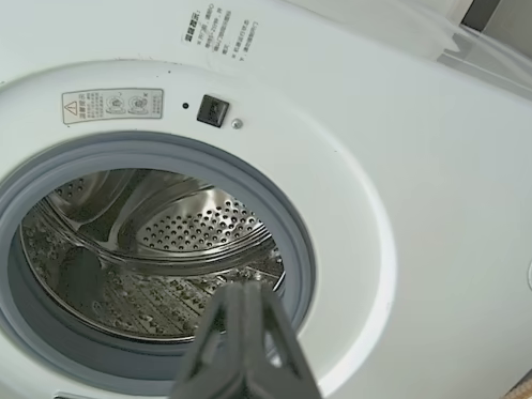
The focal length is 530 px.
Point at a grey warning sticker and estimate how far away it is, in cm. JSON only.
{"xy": [114, 102], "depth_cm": 42.1}
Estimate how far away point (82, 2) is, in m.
0.357
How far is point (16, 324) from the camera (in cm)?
57.0
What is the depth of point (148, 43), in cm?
37.4
